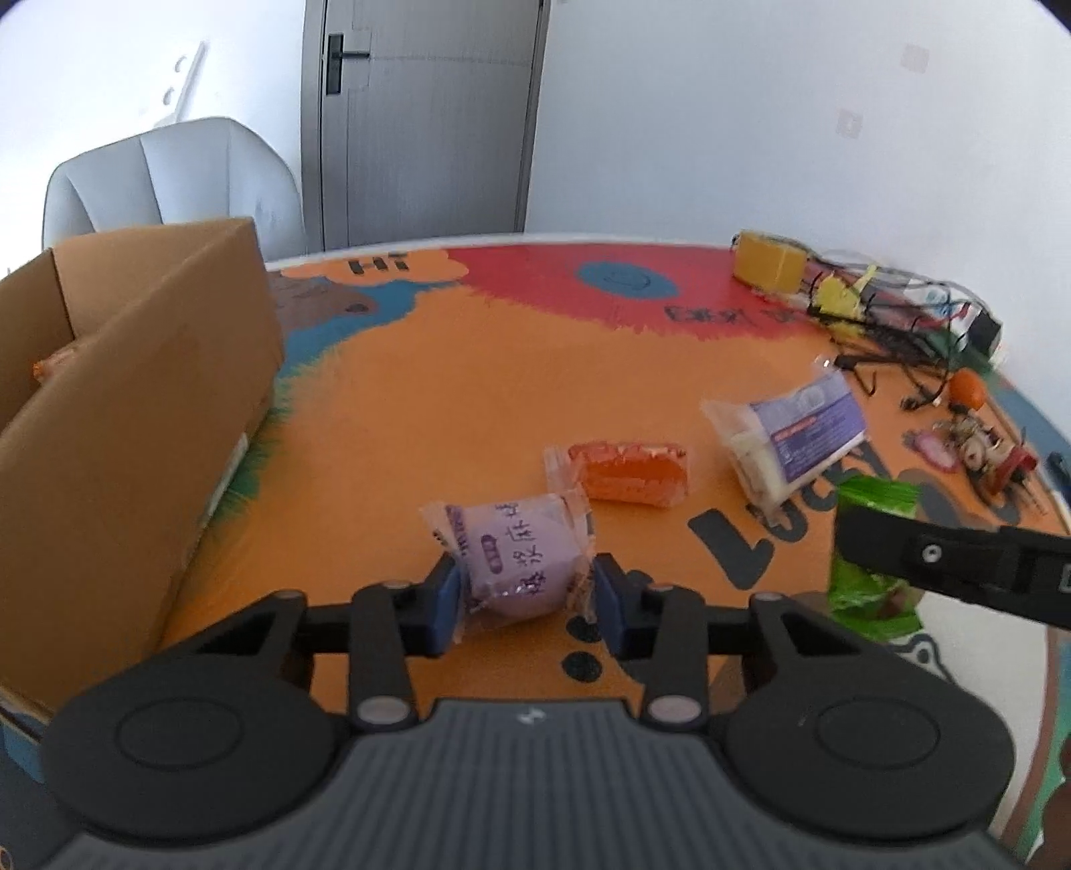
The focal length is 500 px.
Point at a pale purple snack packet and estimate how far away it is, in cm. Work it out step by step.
Location: (515, 559)
Opposite edges: (505, 502), (523, 620)
Size in the image = sqrt((523 - 505)^2 + (620 - 502)^2) = 119 px
Actual size: about 3.6 cm
Distance = focal length * actual size / size in the image = 500 * 3.6 / 119 = 15.1 cm
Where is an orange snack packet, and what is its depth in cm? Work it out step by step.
Location: (626, 472)
Opposite edges: (547, 471), (688, 475)
Size in the image = sqrt((688 - 547)^2 + (475 - 471)^2) = 141 px
Actual size: about 6.0 cm
Distance = focal length * actual size / size in the image = 500 * 6.0 / 141 = 21.3 cm
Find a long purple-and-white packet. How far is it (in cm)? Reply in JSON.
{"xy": [790, 435], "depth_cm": 21.2}
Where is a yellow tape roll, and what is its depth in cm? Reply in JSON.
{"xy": [770, 257], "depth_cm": 45.6}
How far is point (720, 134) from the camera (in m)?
0.907
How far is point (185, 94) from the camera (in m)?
1.023
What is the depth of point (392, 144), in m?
1.529
